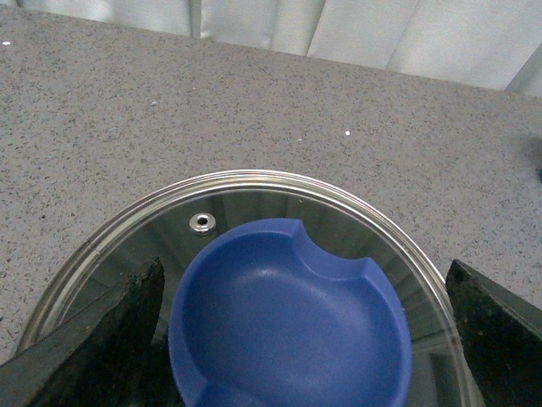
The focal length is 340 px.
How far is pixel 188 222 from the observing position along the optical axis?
0.480 feet

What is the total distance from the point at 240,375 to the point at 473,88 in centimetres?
46.8

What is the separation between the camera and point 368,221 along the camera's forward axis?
0.496ft

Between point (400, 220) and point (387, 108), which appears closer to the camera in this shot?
point (400, 220)

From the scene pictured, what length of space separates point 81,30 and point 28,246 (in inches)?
9.88

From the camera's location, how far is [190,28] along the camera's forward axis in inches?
14.48

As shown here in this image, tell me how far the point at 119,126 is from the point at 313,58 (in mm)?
231

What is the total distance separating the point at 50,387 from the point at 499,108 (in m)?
0.49

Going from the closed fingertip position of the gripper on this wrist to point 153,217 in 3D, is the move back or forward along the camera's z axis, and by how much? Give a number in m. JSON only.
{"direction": "forward", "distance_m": 0.039}

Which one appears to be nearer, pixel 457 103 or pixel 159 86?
pixel 159 86

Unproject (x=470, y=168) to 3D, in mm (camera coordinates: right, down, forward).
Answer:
(198, -40, 332)

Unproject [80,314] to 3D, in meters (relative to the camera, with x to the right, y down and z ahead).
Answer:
(-0.042, 0.023, 0.074)

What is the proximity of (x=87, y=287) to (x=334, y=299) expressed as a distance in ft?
0.30

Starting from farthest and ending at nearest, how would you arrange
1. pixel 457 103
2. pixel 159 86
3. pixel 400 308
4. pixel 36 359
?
pixel 457 103
pixel 159 86
pixel 400 308
pixel 36 359

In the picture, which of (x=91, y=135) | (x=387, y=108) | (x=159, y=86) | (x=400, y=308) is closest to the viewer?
(x=400, y=308)

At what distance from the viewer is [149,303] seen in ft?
0.29

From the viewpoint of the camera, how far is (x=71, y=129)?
274 mm

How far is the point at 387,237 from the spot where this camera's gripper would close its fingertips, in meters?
0.06

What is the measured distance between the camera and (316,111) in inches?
13.30

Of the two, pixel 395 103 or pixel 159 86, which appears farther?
pixel 395 103

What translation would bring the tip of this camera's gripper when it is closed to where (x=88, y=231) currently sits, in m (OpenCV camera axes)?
(-0.133, -0.003, 0.125)

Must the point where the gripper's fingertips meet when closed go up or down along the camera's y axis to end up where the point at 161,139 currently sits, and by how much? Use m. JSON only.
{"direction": "up", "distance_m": 0.077}

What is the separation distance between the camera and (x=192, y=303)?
79 millimetres

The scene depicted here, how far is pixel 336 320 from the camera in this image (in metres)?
0.09

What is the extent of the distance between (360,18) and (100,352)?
38.3 cm

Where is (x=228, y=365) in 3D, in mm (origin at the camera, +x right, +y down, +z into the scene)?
(-10, 36, 78)

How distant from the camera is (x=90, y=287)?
125 millimetres
